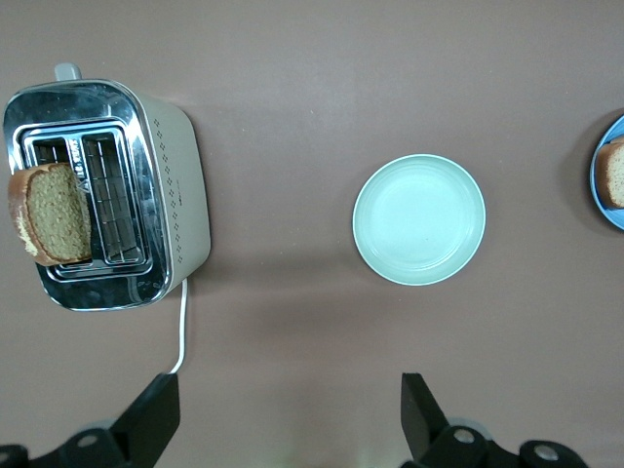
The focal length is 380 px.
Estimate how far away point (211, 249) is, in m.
0.599
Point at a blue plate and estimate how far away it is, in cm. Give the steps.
Position in the image: (419, 214)
Opposite edges: (353, 219), (485, 219)
Size in the image = 485 - 353 = 132 px
True size ≈ 19.8 cm
Depth = focal length · true size / size in the image = 380 · 19.8 / 132 = 57.0 cm
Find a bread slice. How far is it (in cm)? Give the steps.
Position in the image: (49, 210)
Opposite edges: (41, 165), (57, 263)
Size in the image = √((57 - 41)² + (263 - 165)²) = 99 px
True size ≈ 10.1 cm
Depth = focal length · true size / size in the image = 380 · 10.1 / 99 = 38.8 cm
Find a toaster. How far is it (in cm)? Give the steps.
Position in the image: (127, 141)
Opposite edges: (84, 79), (141, 305)
Size in the image = √((141 - 84)² + (305 - 79)²) = 233 px
True size ≈ 24.6 cm
Depth = focal length · true size / size in the image = 380 · 24.6 / 233 = 40.1 cm
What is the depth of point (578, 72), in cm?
54.4
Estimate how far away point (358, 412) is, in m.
0.650
